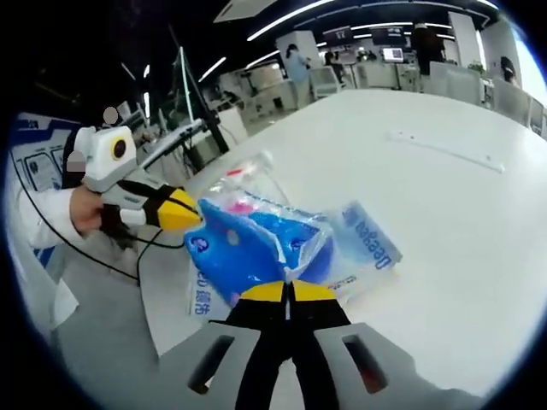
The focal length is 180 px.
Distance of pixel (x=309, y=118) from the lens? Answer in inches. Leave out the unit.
23.3

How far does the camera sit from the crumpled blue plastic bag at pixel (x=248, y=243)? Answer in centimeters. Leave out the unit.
15.2

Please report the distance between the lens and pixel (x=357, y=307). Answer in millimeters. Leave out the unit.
137

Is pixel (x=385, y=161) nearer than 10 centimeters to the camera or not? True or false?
false

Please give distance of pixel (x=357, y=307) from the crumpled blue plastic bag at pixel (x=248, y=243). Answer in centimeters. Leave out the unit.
11.9

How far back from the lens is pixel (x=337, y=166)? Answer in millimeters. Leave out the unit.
315

